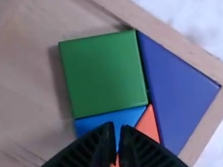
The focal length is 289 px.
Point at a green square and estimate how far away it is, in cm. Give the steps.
Position in the image: (103, 74)
Edges: (66, 81), (141, 66)
Span in the image = sqrt((141 - 66)^2 + (81 - 66)^2) = 76 px
Real span ≈ 3.5 cm
Distance from the camera = focal length * real span / span in the image = 289 * 3.5 / 76 = 13.3 cm
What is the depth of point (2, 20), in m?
0.133
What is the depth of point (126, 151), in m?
0.118
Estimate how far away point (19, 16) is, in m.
0.136
